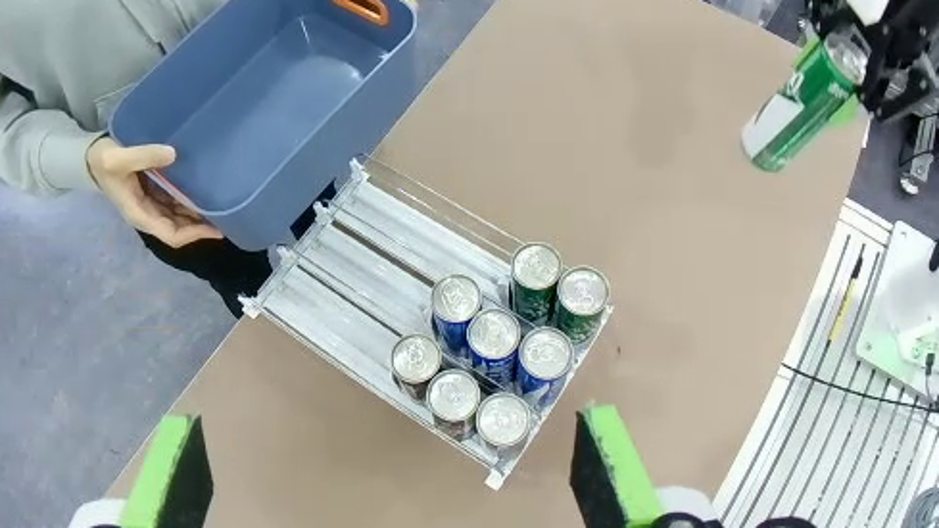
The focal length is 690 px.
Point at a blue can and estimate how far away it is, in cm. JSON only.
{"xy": [494, 333], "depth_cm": 65.1}
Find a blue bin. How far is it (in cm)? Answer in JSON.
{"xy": [294, 79], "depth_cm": 75.9}
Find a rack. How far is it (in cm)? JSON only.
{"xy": [348, 288], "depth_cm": 84.4}
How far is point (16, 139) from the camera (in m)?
0.644
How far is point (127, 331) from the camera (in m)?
1.843
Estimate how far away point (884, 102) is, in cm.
41.1
